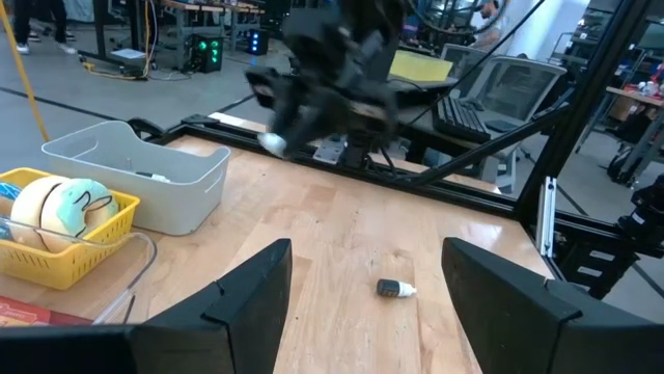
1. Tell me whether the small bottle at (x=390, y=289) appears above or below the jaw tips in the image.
below
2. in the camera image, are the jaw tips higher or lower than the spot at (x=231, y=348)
higher
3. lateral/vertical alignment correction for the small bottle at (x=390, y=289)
right: 5.7 cm, then down: 19.9 cm
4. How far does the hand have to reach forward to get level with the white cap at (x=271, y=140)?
23.3 cm
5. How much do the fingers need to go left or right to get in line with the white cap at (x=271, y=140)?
left: 7.4 cm
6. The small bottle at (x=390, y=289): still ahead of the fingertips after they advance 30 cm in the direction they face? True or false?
false
